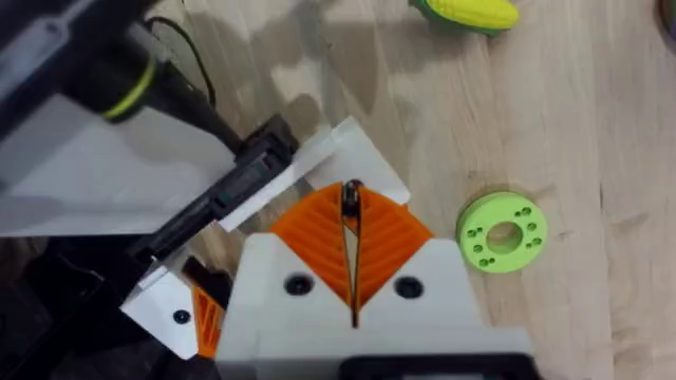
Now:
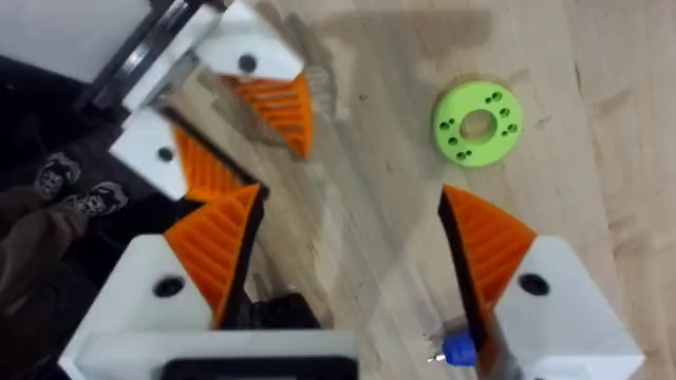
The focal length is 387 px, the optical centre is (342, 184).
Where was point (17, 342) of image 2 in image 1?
out of view
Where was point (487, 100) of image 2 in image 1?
[516, 214]
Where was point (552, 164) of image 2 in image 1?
[567, 274]
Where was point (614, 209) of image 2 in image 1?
[619, 320]
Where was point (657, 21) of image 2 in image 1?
out of view
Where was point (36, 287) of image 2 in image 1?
out of view
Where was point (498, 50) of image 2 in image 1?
[530, 165]
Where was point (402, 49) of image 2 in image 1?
[438, 154]
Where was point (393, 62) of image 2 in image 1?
[427, 166]
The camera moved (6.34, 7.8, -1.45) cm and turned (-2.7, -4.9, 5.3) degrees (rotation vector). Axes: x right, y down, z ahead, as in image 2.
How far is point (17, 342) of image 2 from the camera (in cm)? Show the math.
Same point in image 1: out of view, so can't triangulate
Depth ~ 103.5 cm
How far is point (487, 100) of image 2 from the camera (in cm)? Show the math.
Same point in image 1: (516, 214)
Lens distortion: small
Corrected for the turn = (516, 214) rotated by (2.7, 4.9, -5.3) degrees = (558, 178)
Disparity in y = 178 - 100 = 78 px
Pixels from centre = 178 - 184 = -6 px
Depth = (focal length * move down - pixels from centre * move ahead) / disparity = (387 * 7.8 - (-6) * (-1.45)) / 78 = (3018.6 - 8.7) / 78 = 3009.9 / 78 = 38.6 cm
